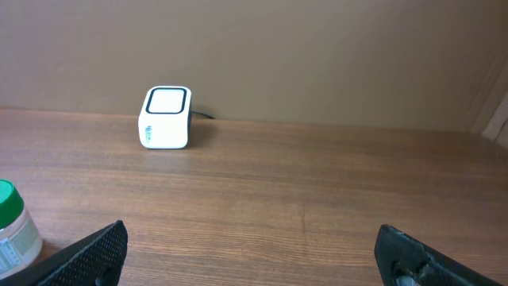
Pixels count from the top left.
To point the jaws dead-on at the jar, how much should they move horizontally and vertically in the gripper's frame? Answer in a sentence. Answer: To aim the arm at the jar, jog it 21.5 centimeters to the left and 10.7 centimeters down.
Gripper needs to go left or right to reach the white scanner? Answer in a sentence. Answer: Aligning the TCP with the white scanner requires a shift to the left.
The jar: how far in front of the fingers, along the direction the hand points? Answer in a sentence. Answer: The gripper's remaining advance to be level with the jar is 10.6 centimeters.
